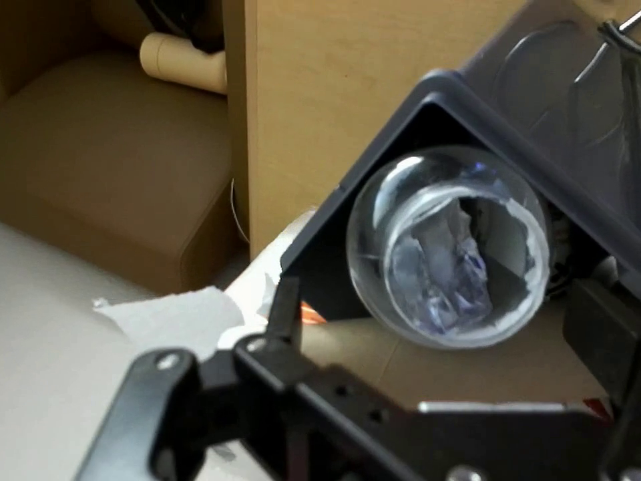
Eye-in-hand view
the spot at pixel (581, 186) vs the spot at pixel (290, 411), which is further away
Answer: The spot at pixel (581, 186).
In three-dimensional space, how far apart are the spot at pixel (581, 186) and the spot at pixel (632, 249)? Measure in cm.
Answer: About 2.9 cm.
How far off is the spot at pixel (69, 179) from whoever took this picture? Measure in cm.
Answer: About 94.5 cm.
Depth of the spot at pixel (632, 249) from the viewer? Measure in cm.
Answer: About 17.7 cm.
